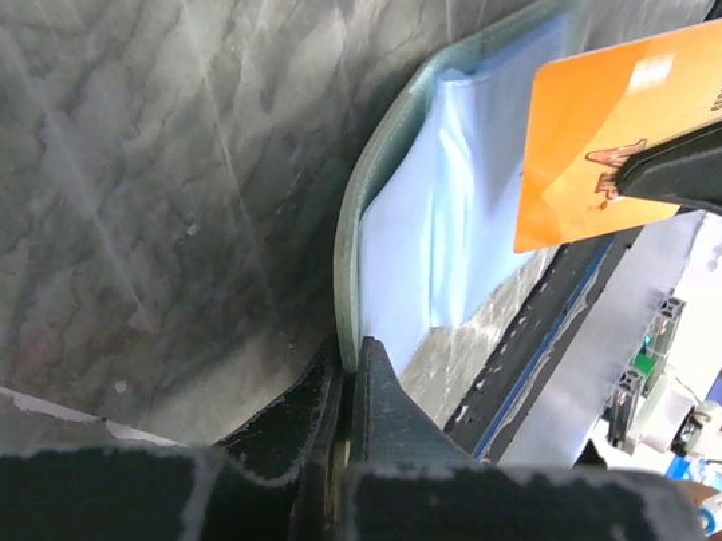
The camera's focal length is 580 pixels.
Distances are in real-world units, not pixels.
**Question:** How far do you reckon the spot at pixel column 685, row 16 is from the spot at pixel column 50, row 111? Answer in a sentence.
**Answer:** I get 33.8cm.

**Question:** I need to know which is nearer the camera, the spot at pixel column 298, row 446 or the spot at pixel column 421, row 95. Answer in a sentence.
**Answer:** Pretty sure it's the spot at pixel column 298, row 446.

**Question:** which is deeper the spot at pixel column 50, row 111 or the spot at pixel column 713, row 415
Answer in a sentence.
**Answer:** The more distant is the spot at pixel column 713, row 415.

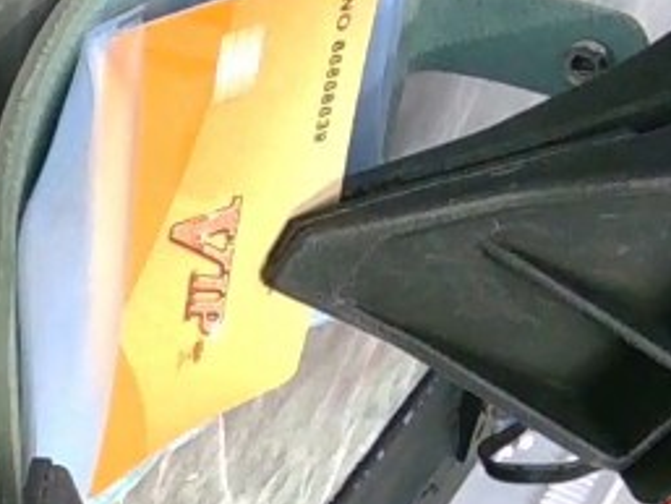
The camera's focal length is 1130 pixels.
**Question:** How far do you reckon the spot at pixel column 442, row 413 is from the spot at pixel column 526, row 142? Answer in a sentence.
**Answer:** I get 24.3cm.

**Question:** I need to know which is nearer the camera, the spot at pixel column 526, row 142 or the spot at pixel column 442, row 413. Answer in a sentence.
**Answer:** Pretty sure it's the spot at pixel column 526, row 142.

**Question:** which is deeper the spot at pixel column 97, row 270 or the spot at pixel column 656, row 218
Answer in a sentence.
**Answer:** The more distant is the spot at pixel column 656, row 218.

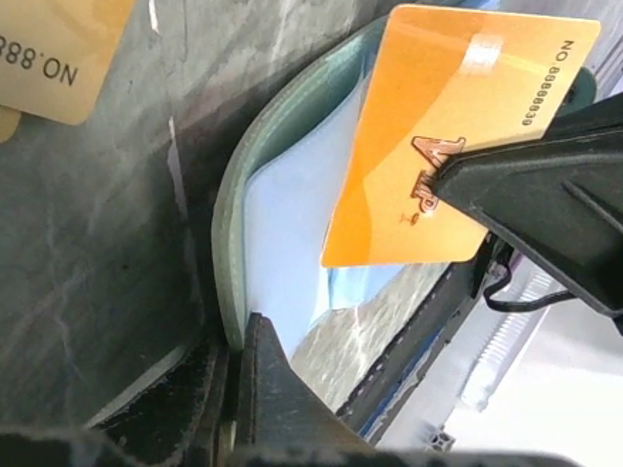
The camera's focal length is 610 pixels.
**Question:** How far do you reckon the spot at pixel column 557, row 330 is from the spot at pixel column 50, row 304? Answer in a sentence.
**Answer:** I get 115.6cm.

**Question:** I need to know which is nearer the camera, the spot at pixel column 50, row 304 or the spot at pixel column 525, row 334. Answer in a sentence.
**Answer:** Pretty sure it's the spot at pixel column 50, row 304.

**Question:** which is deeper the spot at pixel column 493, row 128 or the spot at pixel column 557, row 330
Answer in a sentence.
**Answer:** The more distant is the spot at pixel column 557, row 330.

